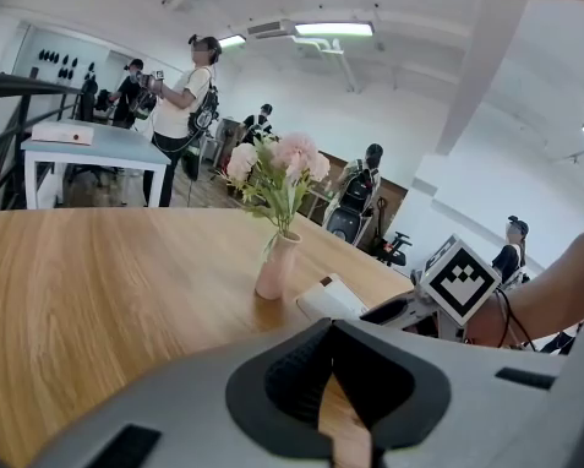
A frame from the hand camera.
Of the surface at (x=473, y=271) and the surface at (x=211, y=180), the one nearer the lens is the surface at (x=473, y=271).
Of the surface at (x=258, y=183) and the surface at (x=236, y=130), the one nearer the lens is the surface at (x=258, y=183).
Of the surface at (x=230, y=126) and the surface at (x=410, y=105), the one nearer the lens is the surface at (x=410, y=105).
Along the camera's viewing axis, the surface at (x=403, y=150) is 8.4 ft out.
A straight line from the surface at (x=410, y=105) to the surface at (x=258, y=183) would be 11.9 ft long.
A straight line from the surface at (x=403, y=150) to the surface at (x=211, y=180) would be 12.2 ft long.
